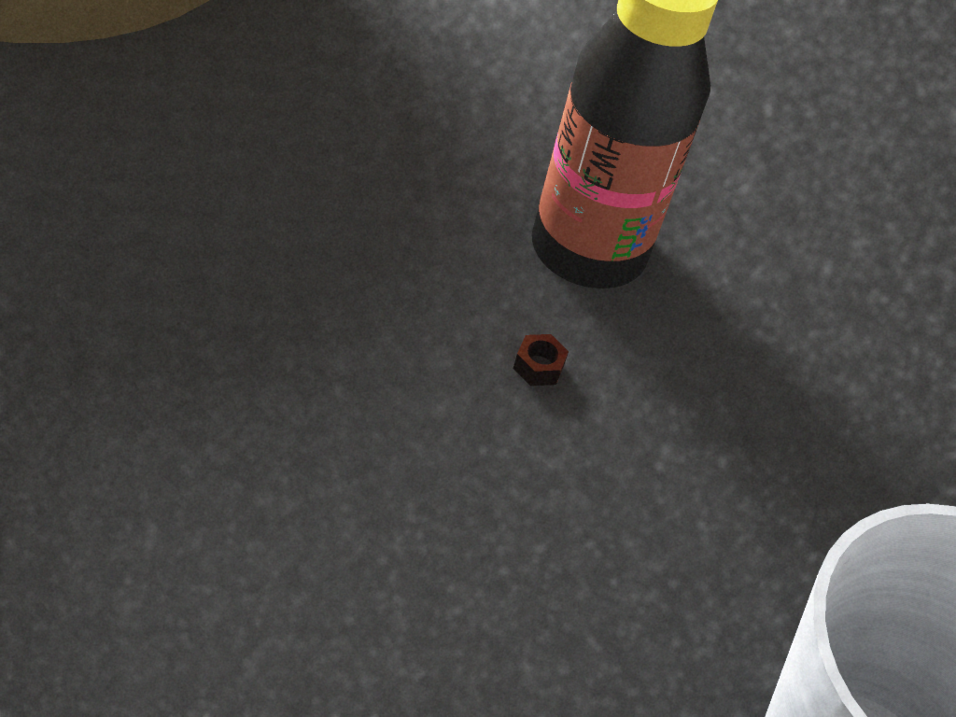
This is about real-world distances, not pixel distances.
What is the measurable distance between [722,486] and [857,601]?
0.283 feet

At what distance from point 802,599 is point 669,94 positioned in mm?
167

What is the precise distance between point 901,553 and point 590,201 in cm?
16.9

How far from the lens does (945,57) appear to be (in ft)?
2.068

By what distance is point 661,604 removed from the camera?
16.51 inches

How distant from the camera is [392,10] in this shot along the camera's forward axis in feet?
1.926

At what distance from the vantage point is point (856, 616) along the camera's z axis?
1.241 ft

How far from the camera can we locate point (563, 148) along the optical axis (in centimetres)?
46.8

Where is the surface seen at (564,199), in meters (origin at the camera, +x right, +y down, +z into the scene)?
(0.031, -0.056, 0.478)

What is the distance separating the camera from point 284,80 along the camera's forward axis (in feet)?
1.794

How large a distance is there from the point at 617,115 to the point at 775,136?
15.7cm

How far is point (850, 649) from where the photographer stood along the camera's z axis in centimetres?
39.0

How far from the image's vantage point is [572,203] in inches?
18.71

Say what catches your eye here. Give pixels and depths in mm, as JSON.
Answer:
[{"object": "bottle", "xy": [624, 141], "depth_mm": 446}]

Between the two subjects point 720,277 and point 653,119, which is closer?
point 653,119

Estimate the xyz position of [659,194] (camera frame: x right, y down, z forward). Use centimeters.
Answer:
(6.3, -5.7, 46.9)

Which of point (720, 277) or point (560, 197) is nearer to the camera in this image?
point (560, 197)

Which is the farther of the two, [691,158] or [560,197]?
[691,158]
